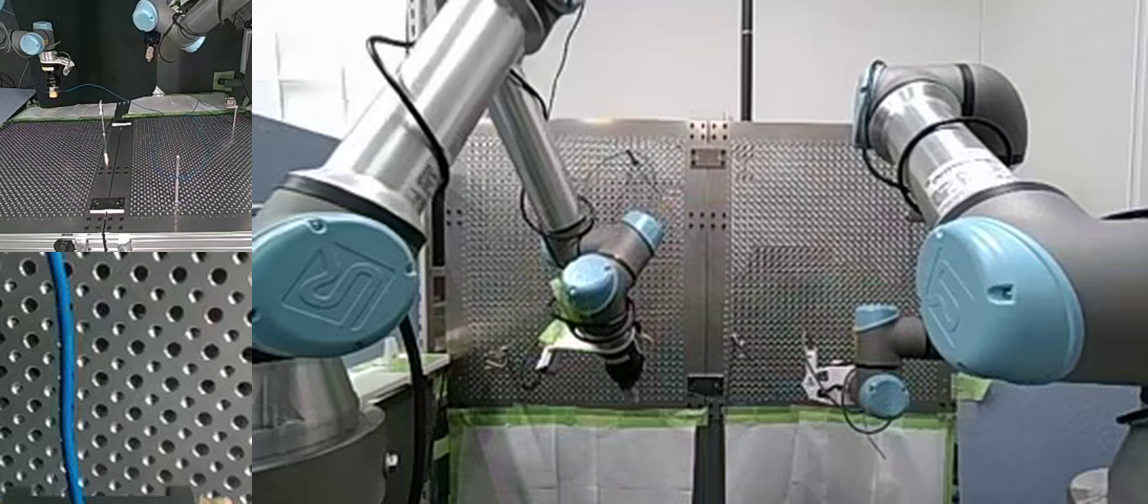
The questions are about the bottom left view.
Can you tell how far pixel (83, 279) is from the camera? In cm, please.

about 32.0 cm

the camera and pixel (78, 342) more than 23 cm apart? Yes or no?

yes

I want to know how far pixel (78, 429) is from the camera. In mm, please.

about 358 mm

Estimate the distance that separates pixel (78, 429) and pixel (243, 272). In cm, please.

about 12.8 cm

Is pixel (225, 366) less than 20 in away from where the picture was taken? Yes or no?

yes

